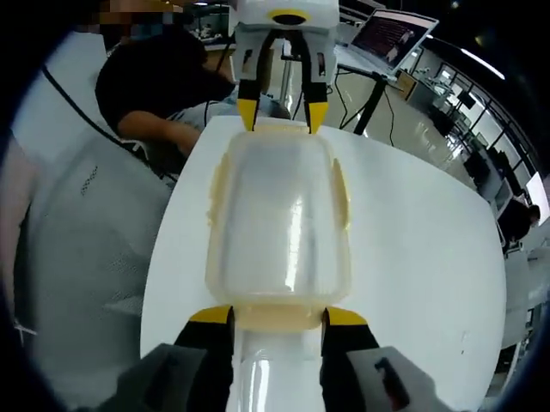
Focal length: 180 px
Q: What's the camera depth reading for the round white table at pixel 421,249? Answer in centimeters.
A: 23.7 centimeters
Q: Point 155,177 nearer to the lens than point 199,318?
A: no
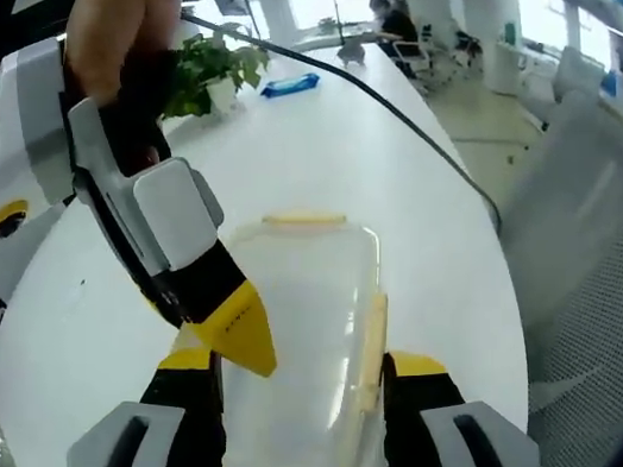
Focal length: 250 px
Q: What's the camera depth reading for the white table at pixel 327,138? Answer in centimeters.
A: 41.1 centimeters
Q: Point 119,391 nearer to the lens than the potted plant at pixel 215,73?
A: yes
